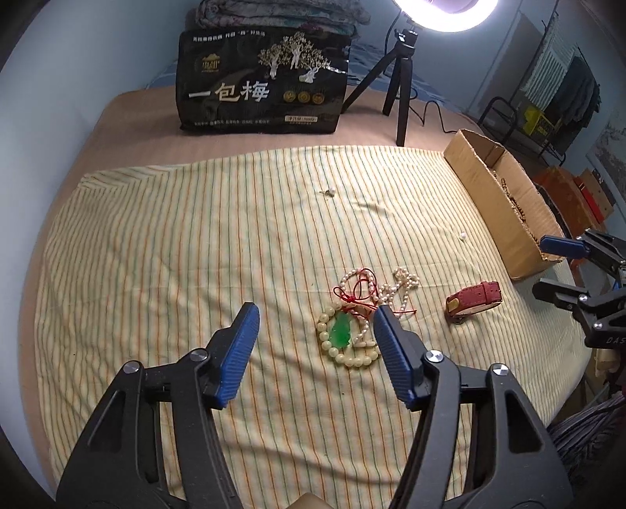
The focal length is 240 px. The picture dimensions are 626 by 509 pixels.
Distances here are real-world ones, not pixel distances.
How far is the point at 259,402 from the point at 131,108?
0.507 meters

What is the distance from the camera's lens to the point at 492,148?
1.160 ft

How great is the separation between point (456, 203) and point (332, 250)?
8.34 inches

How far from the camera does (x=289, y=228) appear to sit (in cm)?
22.6

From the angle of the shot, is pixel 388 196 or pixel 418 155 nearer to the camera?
pixel 388 196

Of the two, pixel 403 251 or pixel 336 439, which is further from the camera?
pixel 403 251

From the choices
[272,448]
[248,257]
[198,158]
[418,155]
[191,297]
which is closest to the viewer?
[272,448]

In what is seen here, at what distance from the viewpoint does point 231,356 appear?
7.5cm

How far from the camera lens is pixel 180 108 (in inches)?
9.90

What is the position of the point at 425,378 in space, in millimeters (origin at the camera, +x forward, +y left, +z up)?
(64, -36, -43)

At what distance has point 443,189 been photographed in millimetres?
311

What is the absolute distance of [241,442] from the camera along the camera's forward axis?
125mm

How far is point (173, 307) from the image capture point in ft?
0.544

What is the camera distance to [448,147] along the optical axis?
1.140 ft

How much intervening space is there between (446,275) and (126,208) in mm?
351

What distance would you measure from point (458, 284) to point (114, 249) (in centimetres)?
35.7

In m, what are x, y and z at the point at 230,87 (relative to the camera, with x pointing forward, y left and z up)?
(0.258, 0.111, 0.214)

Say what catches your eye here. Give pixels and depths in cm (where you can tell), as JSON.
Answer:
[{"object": "black printed bag", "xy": [262, 78], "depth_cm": 26.3}, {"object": "red watch strap", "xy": [473, 300], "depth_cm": 17.2}, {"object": "pearl strand", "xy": [400, 283]}, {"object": "cream bead bracelet", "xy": [344, 345]}, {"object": "black tripod", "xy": [403, 86], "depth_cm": 30.0}, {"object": "red cord", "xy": [361, 292]}]
